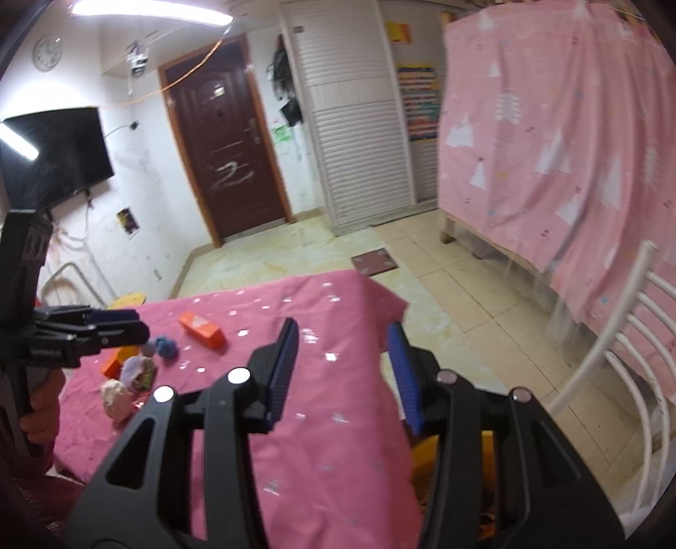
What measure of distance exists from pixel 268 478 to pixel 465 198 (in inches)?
60.68

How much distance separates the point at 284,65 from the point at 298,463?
2.091 meters

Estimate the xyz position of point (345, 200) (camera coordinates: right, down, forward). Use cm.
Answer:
(2.2, -52.9, 205.0)

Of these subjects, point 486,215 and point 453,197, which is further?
point 453,197

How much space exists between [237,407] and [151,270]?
2.139 m

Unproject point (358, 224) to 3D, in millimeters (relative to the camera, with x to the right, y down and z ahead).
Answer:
(129, -356, 2174)

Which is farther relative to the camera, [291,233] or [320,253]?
[291,233]

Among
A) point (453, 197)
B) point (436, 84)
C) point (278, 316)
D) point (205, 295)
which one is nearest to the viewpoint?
point (278, 316)

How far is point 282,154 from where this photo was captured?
2.297 metres

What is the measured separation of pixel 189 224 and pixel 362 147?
1891 mm

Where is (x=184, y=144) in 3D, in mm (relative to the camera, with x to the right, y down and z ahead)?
(-1526, -1184, 1975)

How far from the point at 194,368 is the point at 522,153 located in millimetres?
1391

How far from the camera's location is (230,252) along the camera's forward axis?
2.384 metres

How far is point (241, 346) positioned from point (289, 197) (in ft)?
7.932

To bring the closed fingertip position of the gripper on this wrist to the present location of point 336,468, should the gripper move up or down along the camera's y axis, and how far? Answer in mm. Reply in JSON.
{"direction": "down", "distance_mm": 129}

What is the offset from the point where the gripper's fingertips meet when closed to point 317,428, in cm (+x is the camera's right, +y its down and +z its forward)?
(-2.4, 10.8, 7.2)

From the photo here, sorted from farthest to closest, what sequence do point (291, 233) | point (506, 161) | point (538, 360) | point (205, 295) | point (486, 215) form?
1. point (291, 233)
2. point (486, 215)
3. point (506, 161)
4. point (538, 360)
5. point (205, 295)

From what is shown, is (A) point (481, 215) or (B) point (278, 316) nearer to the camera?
(B) point (278, 316)

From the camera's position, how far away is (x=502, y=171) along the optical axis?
1.062 m

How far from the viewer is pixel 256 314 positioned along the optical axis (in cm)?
35.0

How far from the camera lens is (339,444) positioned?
0.184 metres

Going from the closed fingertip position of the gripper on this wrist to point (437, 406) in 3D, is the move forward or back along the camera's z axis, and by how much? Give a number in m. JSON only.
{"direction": "back", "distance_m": 0.061}

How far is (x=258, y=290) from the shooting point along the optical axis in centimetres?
39.5

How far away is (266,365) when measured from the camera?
86mm

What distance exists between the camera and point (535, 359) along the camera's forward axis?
871 mm

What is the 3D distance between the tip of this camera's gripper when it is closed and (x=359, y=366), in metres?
0.141

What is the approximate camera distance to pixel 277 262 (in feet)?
6.650
